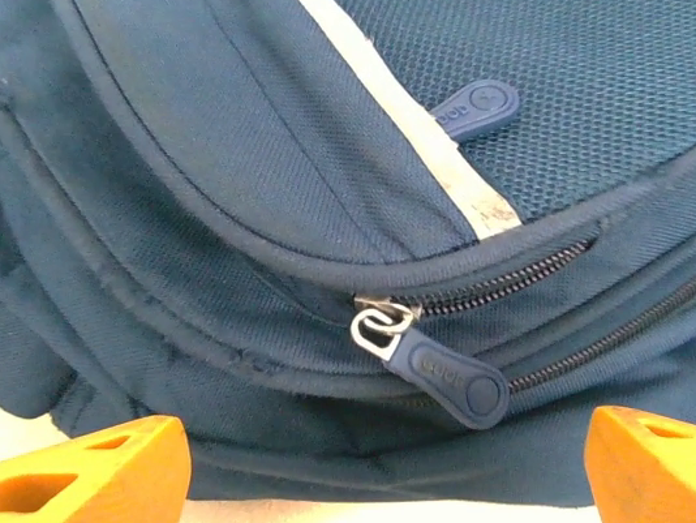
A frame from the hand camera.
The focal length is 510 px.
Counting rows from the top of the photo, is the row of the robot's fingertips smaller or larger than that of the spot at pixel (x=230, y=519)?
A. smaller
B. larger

A

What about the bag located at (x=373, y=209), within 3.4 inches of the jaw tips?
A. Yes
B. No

A

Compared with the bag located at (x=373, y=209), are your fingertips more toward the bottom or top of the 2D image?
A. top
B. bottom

B

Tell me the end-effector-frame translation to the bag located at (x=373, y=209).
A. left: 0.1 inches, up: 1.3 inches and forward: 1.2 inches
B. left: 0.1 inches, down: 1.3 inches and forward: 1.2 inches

A

